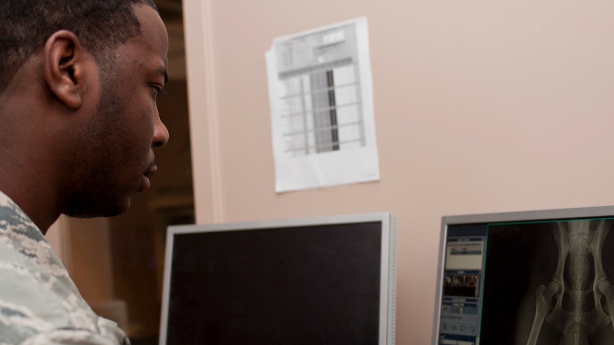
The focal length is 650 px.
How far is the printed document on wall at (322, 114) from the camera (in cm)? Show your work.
Edge pixels: (314, 29), (327, 186)
Real size ≈ 31.8 cm
Apparent size = sqrt((327 - 314)^2 + (186 - 29)^2) = 158 px
Distance from the camera = focal length * real size / apparent size = 650 * 31.8 / 158 = 130.8 cm
